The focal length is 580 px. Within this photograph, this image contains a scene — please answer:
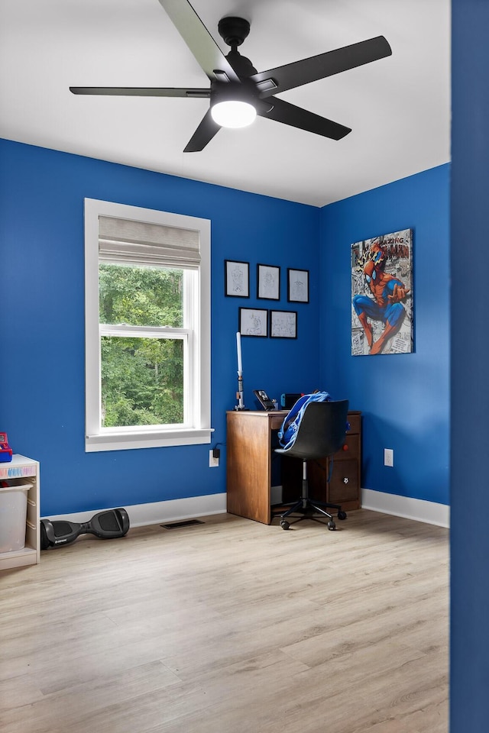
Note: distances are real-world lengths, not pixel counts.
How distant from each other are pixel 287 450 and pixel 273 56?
236cm

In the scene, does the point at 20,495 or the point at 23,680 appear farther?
the point at 20,495

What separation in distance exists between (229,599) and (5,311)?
219cm

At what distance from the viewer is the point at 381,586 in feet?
9.48

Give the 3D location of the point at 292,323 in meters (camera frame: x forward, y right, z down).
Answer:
(4.97, 0.41, -0.37)

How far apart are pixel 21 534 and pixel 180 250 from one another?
2.23 m

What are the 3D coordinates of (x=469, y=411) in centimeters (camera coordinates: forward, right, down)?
(56, 22, 4)

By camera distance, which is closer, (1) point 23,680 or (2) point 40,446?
(1) point 23,680

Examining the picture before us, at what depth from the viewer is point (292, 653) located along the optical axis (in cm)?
216

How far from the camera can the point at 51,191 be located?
3.80m

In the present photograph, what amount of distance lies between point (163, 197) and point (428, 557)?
301 cm

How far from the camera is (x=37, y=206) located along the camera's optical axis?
3.73m

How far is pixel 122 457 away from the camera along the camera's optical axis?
4055 millimetres

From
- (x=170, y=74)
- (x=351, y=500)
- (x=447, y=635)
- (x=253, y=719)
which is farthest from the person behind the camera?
(x=351, y=500)

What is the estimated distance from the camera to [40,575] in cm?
305

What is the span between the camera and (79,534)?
11.9 feet

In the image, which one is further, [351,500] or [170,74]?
[351,500]

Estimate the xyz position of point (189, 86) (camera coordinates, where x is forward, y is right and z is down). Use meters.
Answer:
(3.05, -0.28, -1.46)

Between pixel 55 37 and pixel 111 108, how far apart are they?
681 millimetres

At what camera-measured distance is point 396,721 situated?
174 cm

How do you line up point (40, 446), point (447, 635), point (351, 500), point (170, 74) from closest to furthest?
point (447, 635) < point (170, 74) < point (40, 446) < point (351, 500)

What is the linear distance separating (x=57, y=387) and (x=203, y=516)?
1.46 metres

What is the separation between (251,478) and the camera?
423cm
